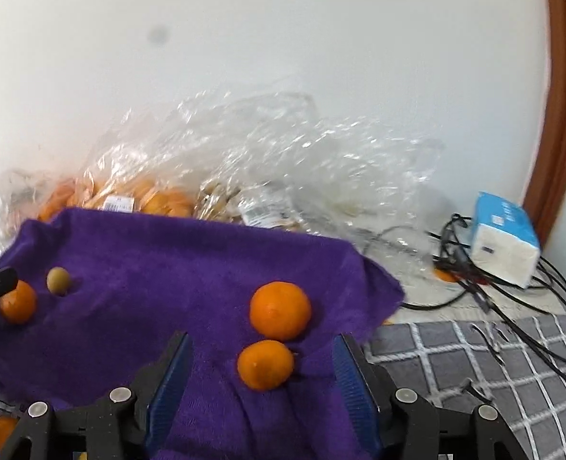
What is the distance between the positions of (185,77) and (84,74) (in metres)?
0.170

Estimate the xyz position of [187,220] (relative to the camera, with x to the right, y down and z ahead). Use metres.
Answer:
(-0.091, -0.010, 0.273)

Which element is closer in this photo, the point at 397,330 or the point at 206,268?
the point at 397,330

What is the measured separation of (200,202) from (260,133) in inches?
4.33

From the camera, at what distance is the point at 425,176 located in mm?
320

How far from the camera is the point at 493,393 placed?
0.149m

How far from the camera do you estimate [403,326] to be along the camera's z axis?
213 millimetres

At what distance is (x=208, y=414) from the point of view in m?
0.143

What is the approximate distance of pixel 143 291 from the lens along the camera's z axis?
0.745ft

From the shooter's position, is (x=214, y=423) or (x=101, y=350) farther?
(x=101, y=350)

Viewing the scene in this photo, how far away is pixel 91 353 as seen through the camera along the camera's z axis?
6.54 inches

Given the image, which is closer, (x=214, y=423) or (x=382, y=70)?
(x=214, y=423)

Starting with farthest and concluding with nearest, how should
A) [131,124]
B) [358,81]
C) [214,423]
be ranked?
[358,81] > [131,124] > [214,423]

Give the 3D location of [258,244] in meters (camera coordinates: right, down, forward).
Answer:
(-0.022, 0.013, 0.263)

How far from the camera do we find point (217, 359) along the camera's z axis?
0.177 metres

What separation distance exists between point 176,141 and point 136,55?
15.2 centimetres

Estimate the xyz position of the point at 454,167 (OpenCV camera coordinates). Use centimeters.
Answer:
(26.0, -10.1, 38.5)

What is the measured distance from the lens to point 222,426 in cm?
13.7

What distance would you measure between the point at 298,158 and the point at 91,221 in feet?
0.796

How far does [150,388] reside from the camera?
0.068 m

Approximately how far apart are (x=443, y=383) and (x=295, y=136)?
0.941 ft

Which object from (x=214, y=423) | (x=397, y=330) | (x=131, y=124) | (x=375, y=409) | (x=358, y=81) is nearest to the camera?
(x=375, y=409)

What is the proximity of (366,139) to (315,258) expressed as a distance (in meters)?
0.146
